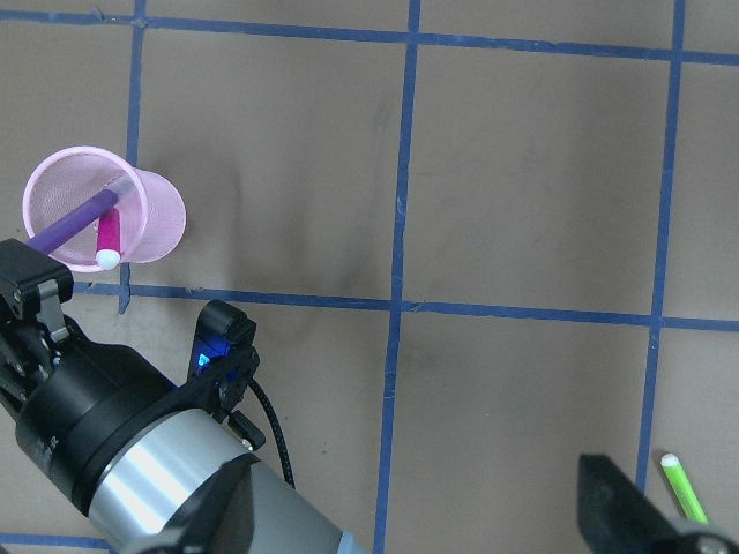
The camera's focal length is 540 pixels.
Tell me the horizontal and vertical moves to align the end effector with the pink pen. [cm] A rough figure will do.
21 to the left; 7 up
